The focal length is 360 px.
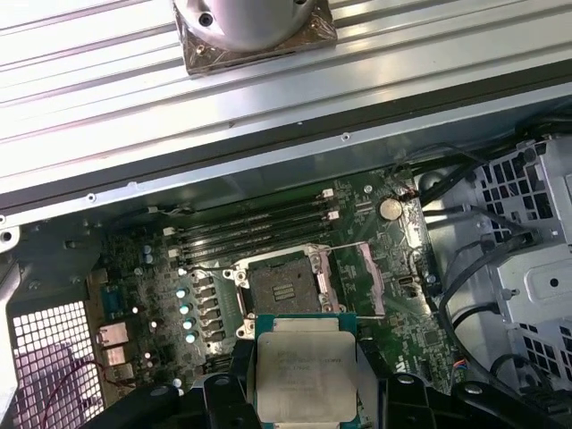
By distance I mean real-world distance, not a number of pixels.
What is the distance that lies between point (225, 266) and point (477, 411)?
0.834 ft

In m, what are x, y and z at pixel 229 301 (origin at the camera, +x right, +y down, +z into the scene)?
(-0.050, 0.076, 0.326)

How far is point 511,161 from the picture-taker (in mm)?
285

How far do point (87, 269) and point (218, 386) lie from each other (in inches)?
8.63

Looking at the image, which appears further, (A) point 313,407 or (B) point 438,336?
(B) point 438,336

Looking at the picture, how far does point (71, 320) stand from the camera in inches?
10.83

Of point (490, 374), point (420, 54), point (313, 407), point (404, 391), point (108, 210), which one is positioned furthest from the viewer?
point (420, 54)

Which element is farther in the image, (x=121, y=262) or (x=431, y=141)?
(x=121, y=262)

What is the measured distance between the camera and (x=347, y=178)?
0.334 meters

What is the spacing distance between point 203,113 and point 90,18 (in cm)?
16.1

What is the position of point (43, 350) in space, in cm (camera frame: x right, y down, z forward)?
(-16.3, 9.0, 23.8)

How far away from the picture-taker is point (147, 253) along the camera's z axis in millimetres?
326

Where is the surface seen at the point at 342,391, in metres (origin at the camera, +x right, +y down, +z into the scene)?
(0.025, 0.075, 0.153)

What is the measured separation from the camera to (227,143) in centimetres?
18.7

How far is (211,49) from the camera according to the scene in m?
0.361

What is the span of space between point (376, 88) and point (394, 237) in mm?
154

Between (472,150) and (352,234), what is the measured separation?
13.7 centimetres

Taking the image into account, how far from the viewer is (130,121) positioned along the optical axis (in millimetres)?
365

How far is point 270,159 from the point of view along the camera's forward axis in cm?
18.7

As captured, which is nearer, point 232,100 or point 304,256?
point 304,256

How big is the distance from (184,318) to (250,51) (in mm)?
270

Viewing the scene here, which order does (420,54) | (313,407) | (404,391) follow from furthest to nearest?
(420,54), (313,407), (404,391)

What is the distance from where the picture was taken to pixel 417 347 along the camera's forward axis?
321 mm
